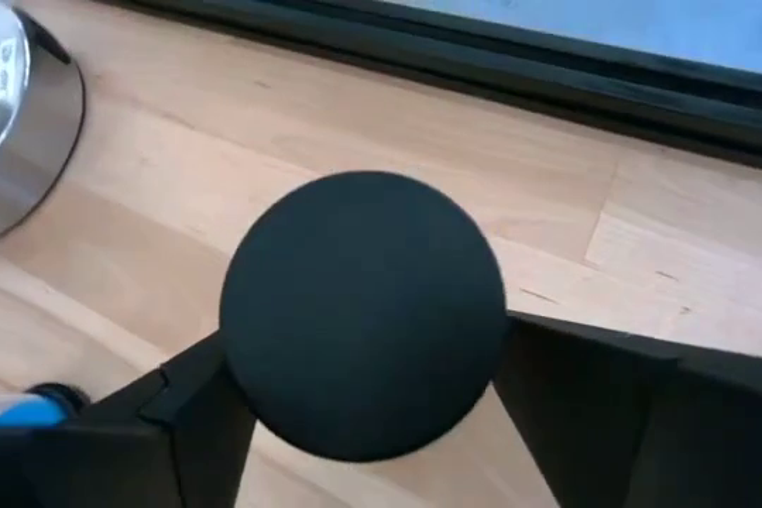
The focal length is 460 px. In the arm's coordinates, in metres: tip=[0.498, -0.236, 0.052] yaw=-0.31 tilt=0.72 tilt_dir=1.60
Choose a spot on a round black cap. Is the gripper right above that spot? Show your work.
Round black cap: pixel (360, 332)
Going straight down, the gripper lands at: (381, 330)
Error right in the image ≈ 0.004 m
Error up in the image ≈ -0.006 m
Image right, in the arm's axes = (cos(yaw), sin(yaw)) = (cos(-0.31), sin(-0.31)) = (0.952, -0.305)
Image up, in the arm's axes = (-sin(yaw), cos(yaw)) = (0.305, 0.952)
Move = error right × image right + error up × image up = 0.004 × (0.952, -0.305) + (-0.006) × (0.305, 0.952) = (0.002, -0.007) m
New position = tip + move = (0.498, -0.236) + (0.002, -0.007) = (0.500, -0.243) m
Distance to move = √(0.002² + (-0.007)²) = 0.007 m
Lined up (within 0.02 m)? 0.007 < 0.02, so yes
